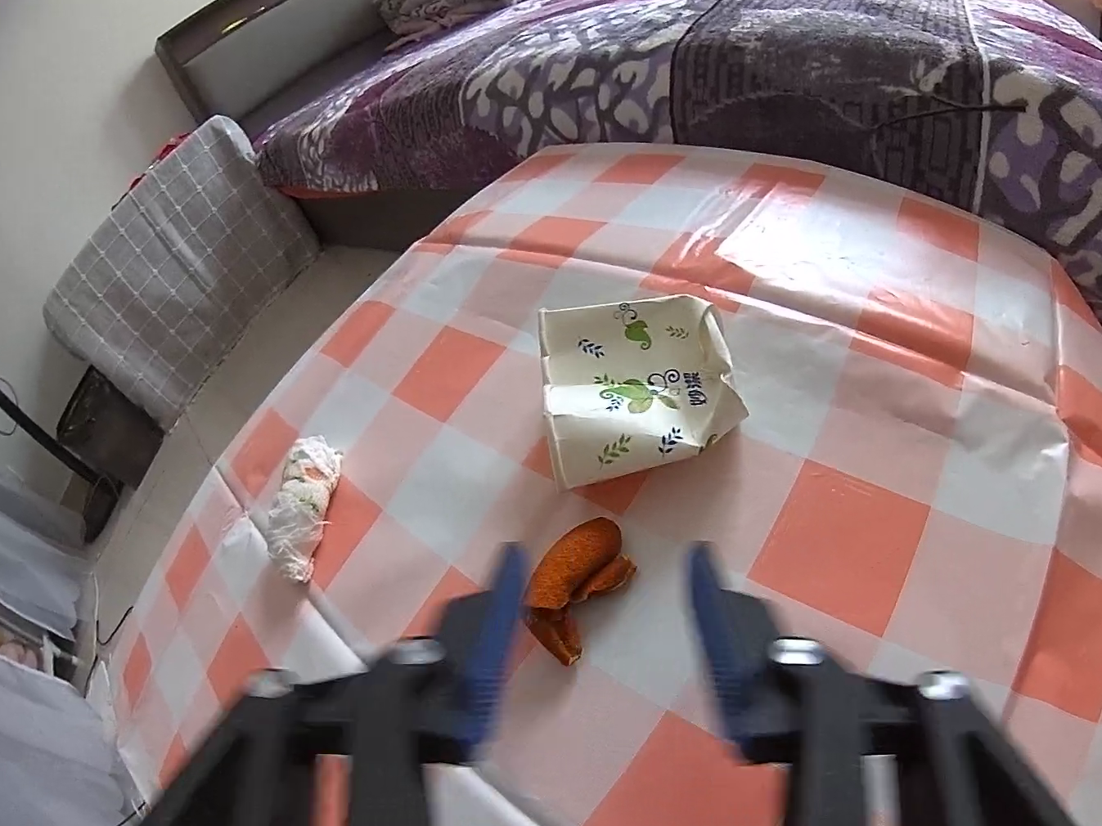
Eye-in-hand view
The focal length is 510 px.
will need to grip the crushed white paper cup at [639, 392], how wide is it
7 centimeters.
